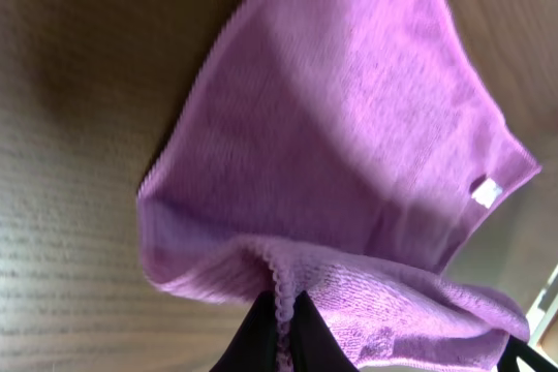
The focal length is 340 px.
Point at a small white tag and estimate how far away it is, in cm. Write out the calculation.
Location: (487, 192)
Opposite edges: (478, 202), (496, 185)
Size in the image = √((496 - 478)² + (202 - 185)²) = 25 px
Physical size ≈ 2.2 cm
Depth = focal length · physical size / size in the image = 340 · 2.2 / 25 = 29.9 cm
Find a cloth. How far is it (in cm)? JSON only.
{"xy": [342, 137], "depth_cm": 17.9}
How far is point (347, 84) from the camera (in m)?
0.167
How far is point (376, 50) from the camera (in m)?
0.169
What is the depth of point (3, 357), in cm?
12.4
